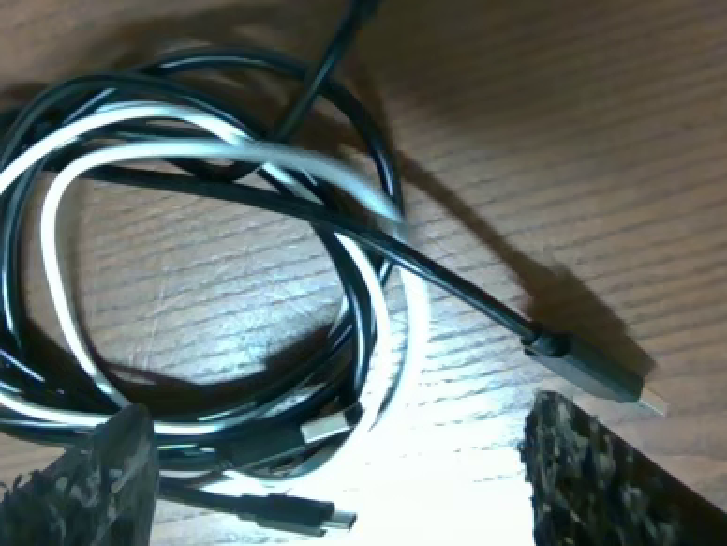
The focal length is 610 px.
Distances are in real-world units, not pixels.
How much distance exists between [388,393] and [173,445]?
0.205 feet

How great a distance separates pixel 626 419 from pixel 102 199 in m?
0.16

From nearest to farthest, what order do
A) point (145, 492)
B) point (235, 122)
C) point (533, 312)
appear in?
1. point (145, 492)
2. point (235, 122)
3. point (533, 312)

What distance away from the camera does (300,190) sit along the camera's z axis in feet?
0.49

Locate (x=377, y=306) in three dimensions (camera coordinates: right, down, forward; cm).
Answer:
(0.3, 0.9, 15.7)

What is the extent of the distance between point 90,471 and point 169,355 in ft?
0.31

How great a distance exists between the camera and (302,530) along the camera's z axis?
0.19m

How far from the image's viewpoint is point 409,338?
0.557 feet

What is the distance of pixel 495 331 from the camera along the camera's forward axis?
0.555ft

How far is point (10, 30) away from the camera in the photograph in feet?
0.49

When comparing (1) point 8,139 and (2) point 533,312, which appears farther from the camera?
(2) point 533,312

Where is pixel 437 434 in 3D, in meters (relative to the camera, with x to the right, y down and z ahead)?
(0.021, 0.046, 0.178)

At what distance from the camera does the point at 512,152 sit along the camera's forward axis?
0.513 ft

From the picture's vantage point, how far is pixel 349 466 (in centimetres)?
18.1

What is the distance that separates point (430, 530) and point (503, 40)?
0.14m

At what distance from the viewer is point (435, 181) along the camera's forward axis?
15.9 centimetres

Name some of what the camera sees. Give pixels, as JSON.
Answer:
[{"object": "white cable", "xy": [148, 111]}]
